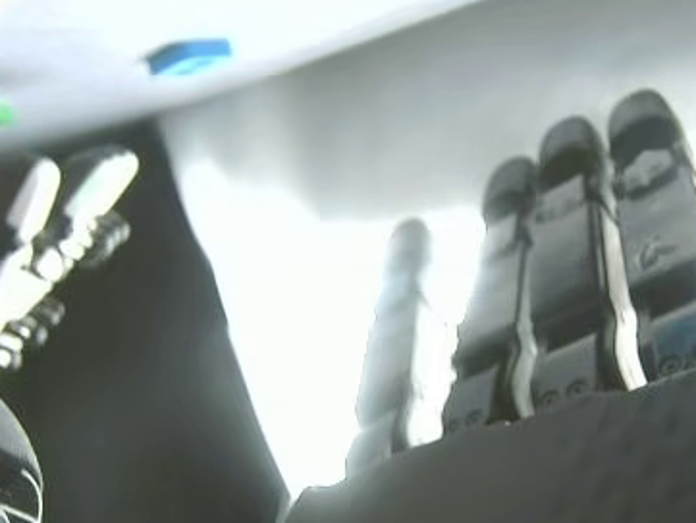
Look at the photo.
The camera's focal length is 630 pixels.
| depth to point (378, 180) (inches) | 17.1 |
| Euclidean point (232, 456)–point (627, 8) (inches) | 22.4 |
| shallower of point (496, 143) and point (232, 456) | point (496, 143) |
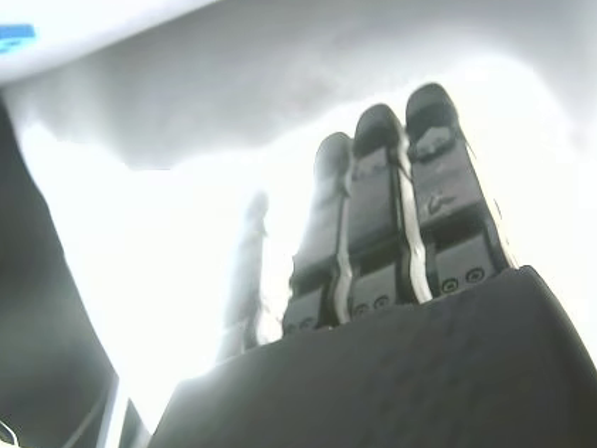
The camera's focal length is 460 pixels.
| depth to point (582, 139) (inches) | 10.5 |
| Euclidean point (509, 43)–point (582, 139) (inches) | 2.7 |
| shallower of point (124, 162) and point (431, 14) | point (431, 14) |
